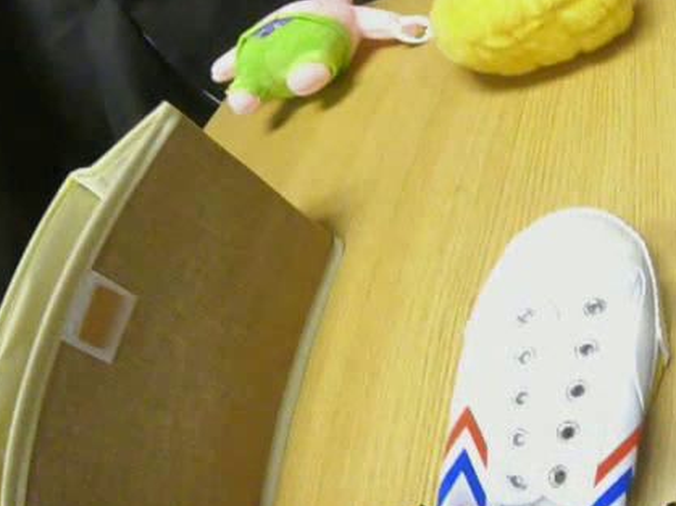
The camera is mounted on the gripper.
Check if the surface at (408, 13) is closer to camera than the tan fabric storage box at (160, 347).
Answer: no
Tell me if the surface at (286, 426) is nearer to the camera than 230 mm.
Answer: no
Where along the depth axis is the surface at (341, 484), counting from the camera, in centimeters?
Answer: 27.8 cm
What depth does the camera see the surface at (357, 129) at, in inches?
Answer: 19.4 in
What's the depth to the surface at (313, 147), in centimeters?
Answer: 53.1 cm
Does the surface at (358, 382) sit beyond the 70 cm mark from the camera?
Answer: no
